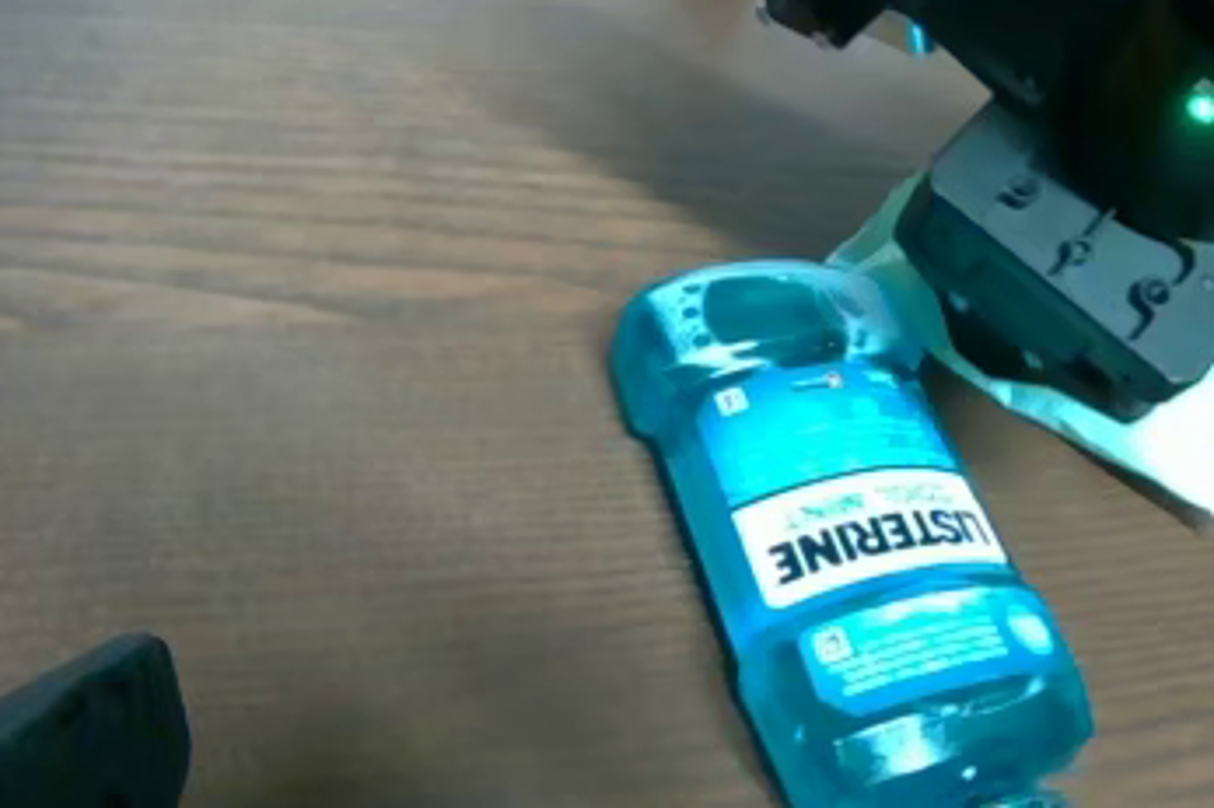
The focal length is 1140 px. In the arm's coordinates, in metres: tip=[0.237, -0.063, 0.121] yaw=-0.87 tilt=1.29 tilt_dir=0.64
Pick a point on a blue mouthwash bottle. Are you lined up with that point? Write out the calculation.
Blue mouthwash bottle: at (914, 704)
Spot straight below the gripper: below the picture
Gap right in the picture ≈ 0.060 m
Gap up in the picture ≈ 0.058 m
Picture right, in the arm's axes = (cos(yaw), sin(yaw)) = (cos(-0.87), sin(-0.87)) = (0.645, -0.764)
Picture up, in the arm's axes = (-sin(yaw), cos(yaw)) = (0.764, 0.645)
Move = gap right × picture right + gap up × picture up = 0.060 × (0.645, -0.764) + 0.058 × (0.764, 0.645) = (0.083, -0.008) m
New position = tip + move = (0.237, -0.063) + (0.083, -0.008) = (0.320, -0.071) m
Length of the move = √(0.083² + (-0.008)²) = 0.083 m
Lined up (within 0.02 m)? 0.083 ≥ 0.02, so no
